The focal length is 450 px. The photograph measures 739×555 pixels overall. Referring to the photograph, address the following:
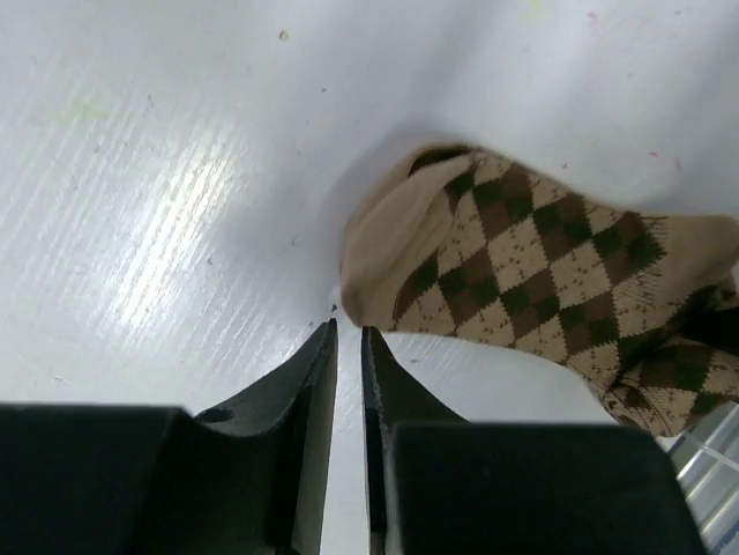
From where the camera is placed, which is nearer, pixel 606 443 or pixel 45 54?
pixel 606 443

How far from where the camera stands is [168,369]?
0.19 meters

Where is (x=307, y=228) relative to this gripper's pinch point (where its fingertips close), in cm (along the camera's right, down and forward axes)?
(-1.8, -3.9, 3.2)

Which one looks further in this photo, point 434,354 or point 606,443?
point 434,354

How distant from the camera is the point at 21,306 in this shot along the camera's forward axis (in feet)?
0.56

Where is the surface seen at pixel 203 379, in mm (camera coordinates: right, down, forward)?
(-70, 42, 192)

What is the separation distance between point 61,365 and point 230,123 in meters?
0.12

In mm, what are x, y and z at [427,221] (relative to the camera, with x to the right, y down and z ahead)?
(23, -23, 177)

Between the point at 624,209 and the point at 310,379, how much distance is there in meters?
0.17

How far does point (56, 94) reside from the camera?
0.15 meters

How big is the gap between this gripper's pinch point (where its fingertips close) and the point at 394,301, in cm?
4.3

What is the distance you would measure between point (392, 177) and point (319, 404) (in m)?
0.10

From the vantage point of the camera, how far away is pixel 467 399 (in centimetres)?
21.8

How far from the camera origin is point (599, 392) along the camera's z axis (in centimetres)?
21.4

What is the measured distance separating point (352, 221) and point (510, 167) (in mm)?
69

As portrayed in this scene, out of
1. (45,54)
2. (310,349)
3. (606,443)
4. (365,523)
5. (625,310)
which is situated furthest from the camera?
(365,523)

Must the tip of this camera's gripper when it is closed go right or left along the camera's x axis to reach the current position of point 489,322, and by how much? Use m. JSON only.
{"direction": "right", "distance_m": 0.060}

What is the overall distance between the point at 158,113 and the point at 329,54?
65 mm

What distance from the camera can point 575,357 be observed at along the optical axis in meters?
0.21

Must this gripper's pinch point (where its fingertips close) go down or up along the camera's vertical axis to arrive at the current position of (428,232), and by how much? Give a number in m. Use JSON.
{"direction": "up", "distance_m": 0.037}

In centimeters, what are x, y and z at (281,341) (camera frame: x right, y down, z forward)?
(-3.7, 2.6, 19.3)

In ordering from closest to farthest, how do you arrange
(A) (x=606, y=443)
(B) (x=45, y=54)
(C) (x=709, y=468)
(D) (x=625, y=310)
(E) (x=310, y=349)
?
(A) (x=606, y=443) → (E) (x=310, y=349) → (B) (x=45, y=54) → (D) (x=625, y=310) → (C) (x=709, y=468)

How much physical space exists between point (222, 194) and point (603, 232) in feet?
0.53

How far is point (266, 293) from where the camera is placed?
18.6 centimetres

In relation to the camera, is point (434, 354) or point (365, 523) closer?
point (434, 354)

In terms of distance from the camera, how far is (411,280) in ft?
0.62

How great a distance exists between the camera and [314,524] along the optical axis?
107 mm
